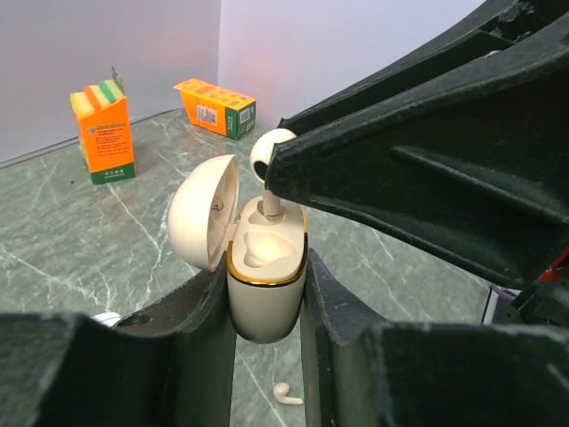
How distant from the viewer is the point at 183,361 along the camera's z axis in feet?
0.20

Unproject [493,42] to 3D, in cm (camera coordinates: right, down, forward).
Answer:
(5.7, -4.6, 9.8)

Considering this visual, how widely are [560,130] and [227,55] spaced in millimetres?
868

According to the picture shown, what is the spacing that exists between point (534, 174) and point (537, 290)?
13.96 inches

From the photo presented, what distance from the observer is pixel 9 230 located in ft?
1.59

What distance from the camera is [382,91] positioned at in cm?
10.9

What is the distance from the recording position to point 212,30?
817mm

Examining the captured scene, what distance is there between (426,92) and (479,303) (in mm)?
510

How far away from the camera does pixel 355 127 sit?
0.09 meters

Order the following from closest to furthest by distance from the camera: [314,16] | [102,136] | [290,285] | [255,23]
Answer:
[290,285] < [102,136] < [314,16] < [255,23]

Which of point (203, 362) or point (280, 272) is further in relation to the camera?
point (280, 272)

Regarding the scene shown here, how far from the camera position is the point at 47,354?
0.107 ft

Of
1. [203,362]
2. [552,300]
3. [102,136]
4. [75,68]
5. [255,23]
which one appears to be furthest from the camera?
[255,23]

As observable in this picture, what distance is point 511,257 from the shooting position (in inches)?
4.06

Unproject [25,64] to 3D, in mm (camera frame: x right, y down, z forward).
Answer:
(-402, -232, 568)

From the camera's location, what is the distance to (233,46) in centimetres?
83.0

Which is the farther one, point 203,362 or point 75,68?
point 75,68

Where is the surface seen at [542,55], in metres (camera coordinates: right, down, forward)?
(0.053, -0.033, 0.075)

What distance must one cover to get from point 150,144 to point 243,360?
0.47m

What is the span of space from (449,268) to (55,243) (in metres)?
0.56

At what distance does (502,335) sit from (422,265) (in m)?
0.56

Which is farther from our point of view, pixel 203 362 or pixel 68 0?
pixel 68 0

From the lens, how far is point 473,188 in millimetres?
93
